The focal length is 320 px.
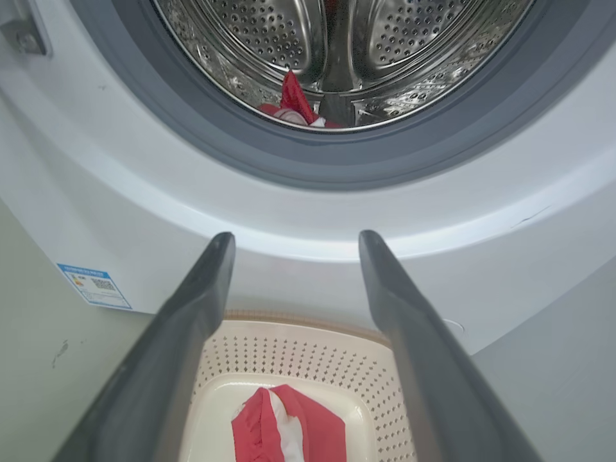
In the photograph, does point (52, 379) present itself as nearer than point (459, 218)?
No

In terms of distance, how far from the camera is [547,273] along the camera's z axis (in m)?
0.317

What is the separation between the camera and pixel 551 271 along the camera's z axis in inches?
12.34

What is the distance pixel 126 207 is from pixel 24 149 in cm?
9.3

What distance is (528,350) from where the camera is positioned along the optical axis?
21.29 inches

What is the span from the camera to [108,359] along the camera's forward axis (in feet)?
1.528

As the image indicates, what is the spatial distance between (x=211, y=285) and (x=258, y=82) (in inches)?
21.47

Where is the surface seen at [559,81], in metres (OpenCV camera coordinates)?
(0.161, -0.096, 0.195)

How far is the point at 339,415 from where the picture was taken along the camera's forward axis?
0.443m

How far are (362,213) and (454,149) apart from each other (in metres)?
0.099

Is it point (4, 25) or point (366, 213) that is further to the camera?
point (366, 213)

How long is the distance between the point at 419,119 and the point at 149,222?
0.279m

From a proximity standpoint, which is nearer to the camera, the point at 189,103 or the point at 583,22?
the point at 583,22

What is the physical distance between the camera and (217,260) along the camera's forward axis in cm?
9.6

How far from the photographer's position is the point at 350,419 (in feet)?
1.444

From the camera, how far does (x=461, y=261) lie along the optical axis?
311mm

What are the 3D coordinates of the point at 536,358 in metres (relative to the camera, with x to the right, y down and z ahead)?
(0.387, 0.217, 0.533)

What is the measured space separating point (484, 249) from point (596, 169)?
0.344ft

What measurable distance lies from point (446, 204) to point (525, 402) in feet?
1.347

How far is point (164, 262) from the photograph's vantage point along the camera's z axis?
365 millimetres

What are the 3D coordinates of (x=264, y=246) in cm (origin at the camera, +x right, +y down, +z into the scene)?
(-4.7, 1.6, 33.0)

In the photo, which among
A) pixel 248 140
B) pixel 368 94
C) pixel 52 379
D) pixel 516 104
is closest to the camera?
pixel 516 104

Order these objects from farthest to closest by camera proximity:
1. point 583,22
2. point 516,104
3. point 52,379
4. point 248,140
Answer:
point 52,379 → point 248,140 → point 516,104 → point 583,22
